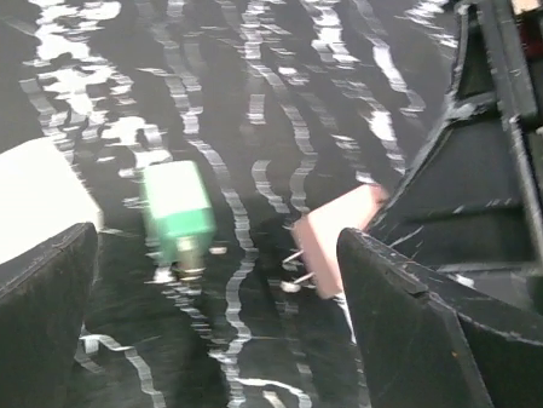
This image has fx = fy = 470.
Sweeping right in the camera image, does the gripper travel away from or toward the pink plug near [316, 230]?
Toward.
Told to pick the object farther right in the photo, which should the robot choose: the teal rounded plastic plug near [177, 210] or the pink plug near [316, 230]?
The pink plug.
